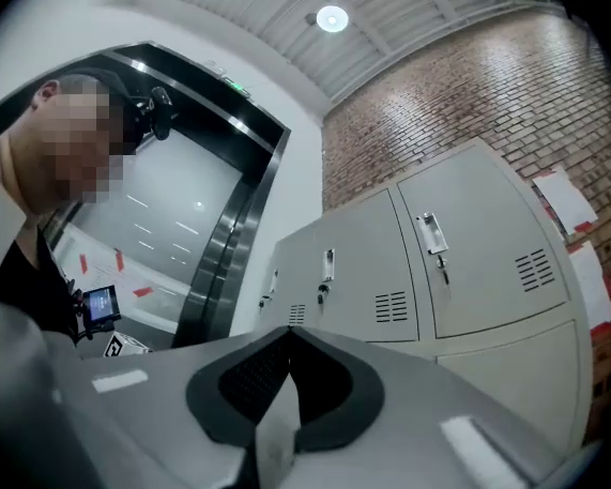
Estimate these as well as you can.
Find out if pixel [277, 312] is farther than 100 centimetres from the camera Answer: no
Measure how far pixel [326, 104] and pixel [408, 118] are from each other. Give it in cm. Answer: Close to 242.5 centimetres.
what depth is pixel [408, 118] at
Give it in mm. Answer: Depth: 1063 millimetres.
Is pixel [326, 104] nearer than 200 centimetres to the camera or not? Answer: no
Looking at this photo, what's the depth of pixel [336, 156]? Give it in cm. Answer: The depth is 165.3 centimetres.
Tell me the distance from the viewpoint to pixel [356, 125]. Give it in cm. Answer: 165.2 centimetres.
